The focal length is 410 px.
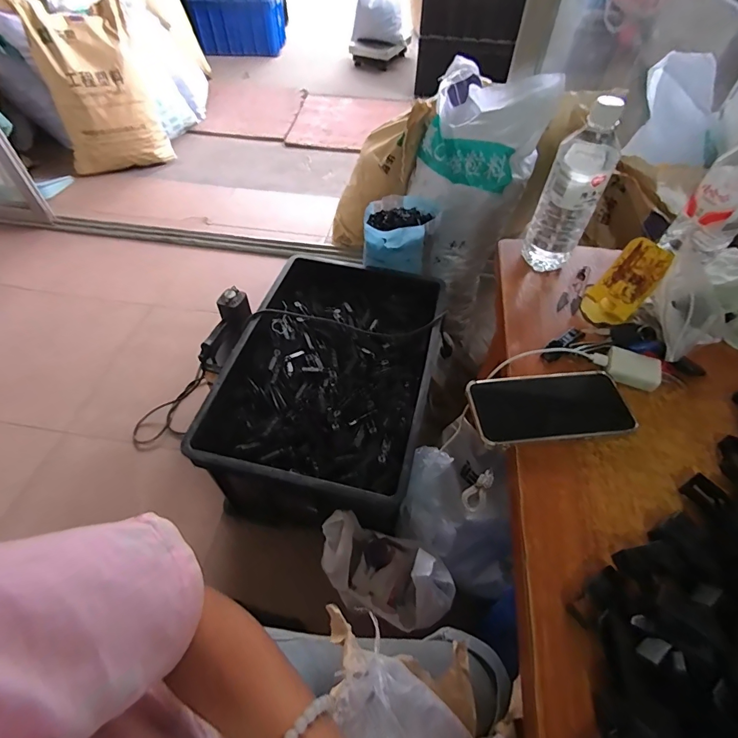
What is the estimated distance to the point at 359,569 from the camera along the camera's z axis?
2.651 ft

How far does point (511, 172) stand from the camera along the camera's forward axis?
3.369 feet

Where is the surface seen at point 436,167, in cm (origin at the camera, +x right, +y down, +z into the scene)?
(18.5, -55.1, 111.5)

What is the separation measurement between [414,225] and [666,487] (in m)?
0.763

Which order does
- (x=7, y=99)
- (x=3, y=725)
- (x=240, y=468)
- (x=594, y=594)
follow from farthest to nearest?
(x=7, y=99) → (x=240, y=468) → (x=594, y=594) → (x=3, y=725)

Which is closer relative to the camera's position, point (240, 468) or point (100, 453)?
point (240, 468)

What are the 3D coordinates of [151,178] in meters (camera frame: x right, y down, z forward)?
(-1.073, -0.942, 2.013)

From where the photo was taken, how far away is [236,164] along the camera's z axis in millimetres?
2152

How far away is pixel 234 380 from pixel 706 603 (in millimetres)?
819

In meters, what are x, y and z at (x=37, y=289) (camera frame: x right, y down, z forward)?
(-1.215, -0.293, 1.495)

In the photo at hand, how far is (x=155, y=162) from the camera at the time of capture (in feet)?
6.679

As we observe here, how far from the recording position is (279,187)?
203.0 centimetres

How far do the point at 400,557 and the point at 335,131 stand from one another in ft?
7.703

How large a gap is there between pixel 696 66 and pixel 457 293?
96.6cm

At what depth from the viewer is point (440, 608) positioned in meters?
0.703

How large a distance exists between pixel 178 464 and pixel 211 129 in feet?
7.016

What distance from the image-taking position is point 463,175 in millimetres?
1068

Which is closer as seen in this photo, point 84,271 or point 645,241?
point 645,241

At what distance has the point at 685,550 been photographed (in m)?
0.334

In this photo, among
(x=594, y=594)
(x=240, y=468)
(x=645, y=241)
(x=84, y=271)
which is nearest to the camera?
(x=594, y=594)

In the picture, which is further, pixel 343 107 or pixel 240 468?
pixel 343 107

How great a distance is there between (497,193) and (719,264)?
0.600m

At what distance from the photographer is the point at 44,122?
205.7 centimetres
